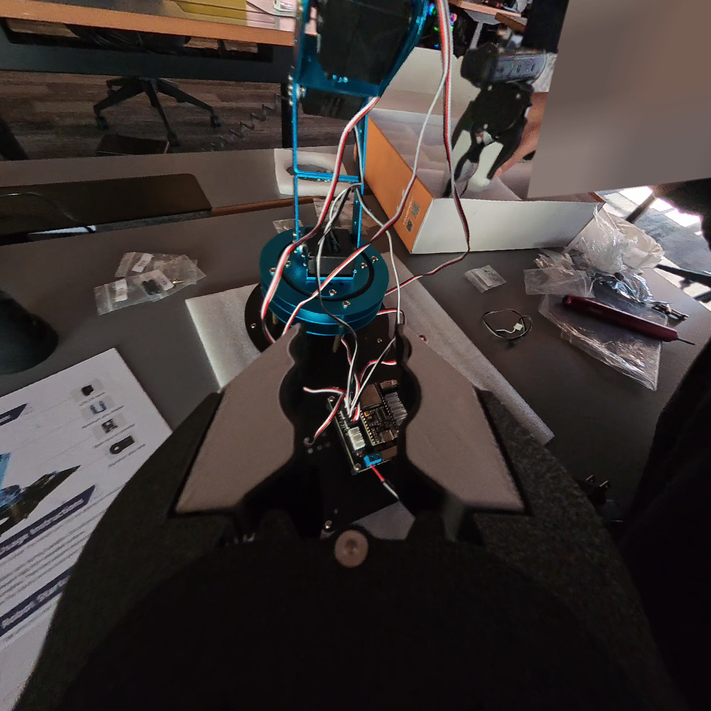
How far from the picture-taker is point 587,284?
44.2cm

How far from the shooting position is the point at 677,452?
0.191 metres

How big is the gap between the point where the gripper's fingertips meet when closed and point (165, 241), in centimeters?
34.6

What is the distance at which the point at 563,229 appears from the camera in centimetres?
50.4

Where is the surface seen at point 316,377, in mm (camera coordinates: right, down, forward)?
(-38, 21, 291)

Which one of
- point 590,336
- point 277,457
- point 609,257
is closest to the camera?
point 277,457

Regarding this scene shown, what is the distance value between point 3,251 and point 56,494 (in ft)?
0.934

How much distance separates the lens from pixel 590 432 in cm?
33.1

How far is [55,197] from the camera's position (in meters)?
0.376

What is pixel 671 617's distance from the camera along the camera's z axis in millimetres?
176

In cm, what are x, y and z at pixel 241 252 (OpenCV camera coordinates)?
(-14.6, -13.2, 38.4)

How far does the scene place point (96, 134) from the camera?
1695 millimetres

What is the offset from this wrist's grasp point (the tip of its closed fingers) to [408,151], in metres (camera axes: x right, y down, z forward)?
(0.088, -0.323, 0.340)

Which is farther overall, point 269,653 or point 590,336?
point 590,336

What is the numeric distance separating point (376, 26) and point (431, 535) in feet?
0.690

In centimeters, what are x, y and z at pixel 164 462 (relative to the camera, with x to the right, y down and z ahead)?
(-4.5, 2.5, 7.0)

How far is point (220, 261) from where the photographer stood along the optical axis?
0.370 m

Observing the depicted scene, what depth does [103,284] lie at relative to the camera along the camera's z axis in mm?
318

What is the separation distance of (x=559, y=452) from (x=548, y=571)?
12.55 inches

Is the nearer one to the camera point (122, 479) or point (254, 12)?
point (122, 479)

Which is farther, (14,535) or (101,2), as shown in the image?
(101,2)

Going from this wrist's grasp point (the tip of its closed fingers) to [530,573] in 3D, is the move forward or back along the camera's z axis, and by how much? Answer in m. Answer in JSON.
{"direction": "back", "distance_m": 0.101}

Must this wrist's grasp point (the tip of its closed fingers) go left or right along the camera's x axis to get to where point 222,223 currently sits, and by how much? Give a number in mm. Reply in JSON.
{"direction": "left", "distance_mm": 182}

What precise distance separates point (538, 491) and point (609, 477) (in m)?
0.338

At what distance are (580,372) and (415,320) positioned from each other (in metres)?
0.222

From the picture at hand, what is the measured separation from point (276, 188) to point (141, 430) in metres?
0.410

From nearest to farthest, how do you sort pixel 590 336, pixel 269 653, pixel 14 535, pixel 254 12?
pixel 269 653
pixel 14 535
pixel 590 336
pixel 254 12
